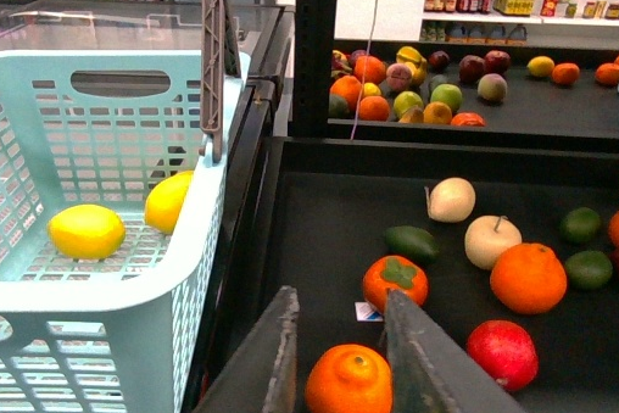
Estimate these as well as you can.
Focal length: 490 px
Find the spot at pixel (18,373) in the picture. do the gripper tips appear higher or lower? higher
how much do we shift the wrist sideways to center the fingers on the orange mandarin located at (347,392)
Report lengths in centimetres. 4.4cm to the right
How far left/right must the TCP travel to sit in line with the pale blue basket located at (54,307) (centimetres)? 10.3cm to the left
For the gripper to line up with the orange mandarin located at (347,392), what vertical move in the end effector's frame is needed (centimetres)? 33.8cm down
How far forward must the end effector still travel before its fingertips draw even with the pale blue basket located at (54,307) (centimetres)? about 6.6cm
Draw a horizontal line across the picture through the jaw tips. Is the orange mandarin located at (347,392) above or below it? below
